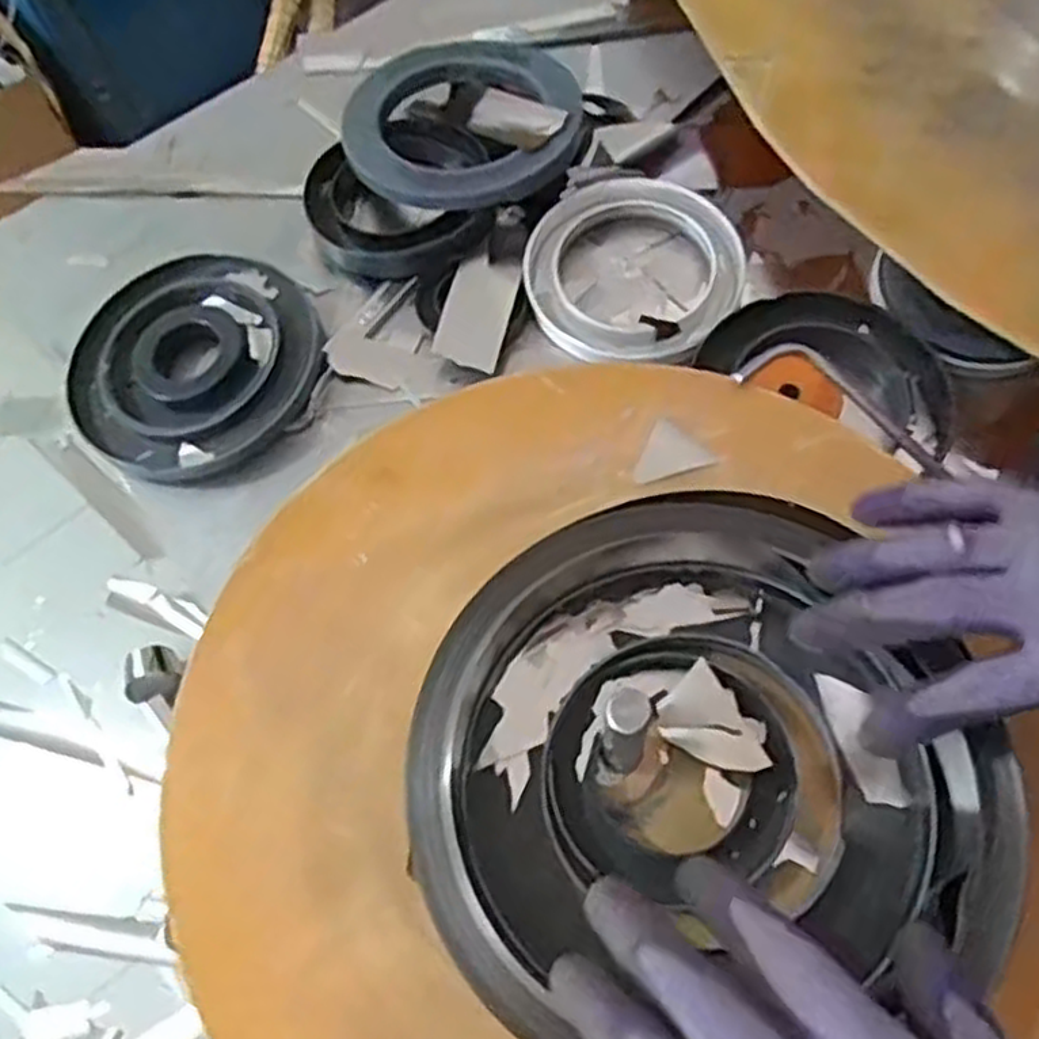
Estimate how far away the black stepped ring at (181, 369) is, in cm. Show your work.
Endpoints: (68, 369), (322, 369)
Physical size ≈ 15.7 cm
Apparent size = 322 − 68 = 254 px
Focal length ≈ 930 px
Distance from the camera = focal length × physical size ÷ apparent size = 930 × 15.7 ÷ 254 = 57.5 cm
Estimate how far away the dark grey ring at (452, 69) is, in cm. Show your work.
Endpoints: (340, 125), (584, 125)
Physical size ≈ 16.0 cm
Apparent size = 584 − 340 = 244 px
Distance from the camera = focal length × physical size ÷ apparent size = 930 × 16.0 ÷ 244 = 61.0 cm
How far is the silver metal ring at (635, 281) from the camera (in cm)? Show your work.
Endpoints: (522, 270), (746, 270)
Physical size ≈ 14.0 cm
Apparent size = 746 − 522 = 224 px
Distance from the camera = focal length × physical size ÷ apparent size = 930 × 14.0 ÷ 224 = 58.1 cm
